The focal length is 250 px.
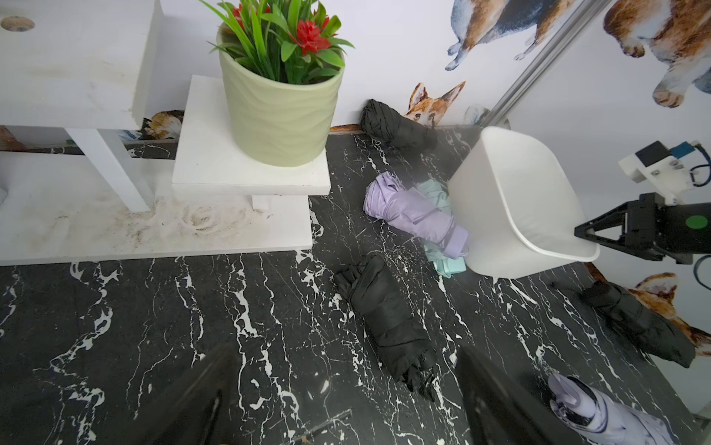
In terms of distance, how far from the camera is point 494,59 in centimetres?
56.3

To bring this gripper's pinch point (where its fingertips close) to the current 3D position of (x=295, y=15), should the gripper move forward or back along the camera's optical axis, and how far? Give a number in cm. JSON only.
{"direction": "forward", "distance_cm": 7.3}

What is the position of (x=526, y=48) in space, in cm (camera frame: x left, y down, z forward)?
(-40.9, -35.9, 56.6)

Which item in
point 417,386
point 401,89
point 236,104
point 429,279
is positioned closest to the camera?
point 236,104

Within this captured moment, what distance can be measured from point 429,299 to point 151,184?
1.502 feet

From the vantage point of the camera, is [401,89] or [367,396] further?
[401,89]

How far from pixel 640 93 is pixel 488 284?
45.9cm

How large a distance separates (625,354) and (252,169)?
71.2 cm

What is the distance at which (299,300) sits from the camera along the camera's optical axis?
35.6 cm

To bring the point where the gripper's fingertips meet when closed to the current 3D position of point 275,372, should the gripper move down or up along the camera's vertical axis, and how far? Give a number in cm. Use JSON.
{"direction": "down", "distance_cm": 13.1}

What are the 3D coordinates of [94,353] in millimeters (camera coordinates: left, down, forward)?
(279, 142, 274)

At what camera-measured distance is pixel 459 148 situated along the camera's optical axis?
63.3 centimetres

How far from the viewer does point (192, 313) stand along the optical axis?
0.32m

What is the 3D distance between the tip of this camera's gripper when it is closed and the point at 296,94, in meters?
0.17

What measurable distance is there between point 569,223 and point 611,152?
0.26 meters

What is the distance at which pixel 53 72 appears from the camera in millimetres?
164

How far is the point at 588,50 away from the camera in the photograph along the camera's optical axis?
0.53m

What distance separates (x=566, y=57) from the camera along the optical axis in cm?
56.8

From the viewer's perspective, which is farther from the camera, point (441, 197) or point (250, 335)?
point (441, 197)

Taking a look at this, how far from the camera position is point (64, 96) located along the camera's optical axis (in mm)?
158

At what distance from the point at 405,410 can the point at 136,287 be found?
1.233 feet

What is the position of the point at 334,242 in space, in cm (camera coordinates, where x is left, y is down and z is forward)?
(2.1, 3.9, 41.5)

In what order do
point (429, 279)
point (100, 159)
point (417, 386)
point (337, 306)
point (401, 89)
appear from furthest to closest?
point (401, 89) > point (429, 279) > point (337, 306) > point (417, 386) > point (100, 159)

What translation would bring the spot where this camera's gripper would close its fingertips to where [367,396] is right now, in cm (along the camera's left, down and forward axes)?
(-2.6, 16.8, 22.8)

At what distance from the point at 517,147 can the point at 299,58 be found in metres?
0.45

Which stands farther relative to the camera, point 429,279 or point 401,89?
point 401,89

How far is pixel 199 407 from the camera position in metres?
0.07
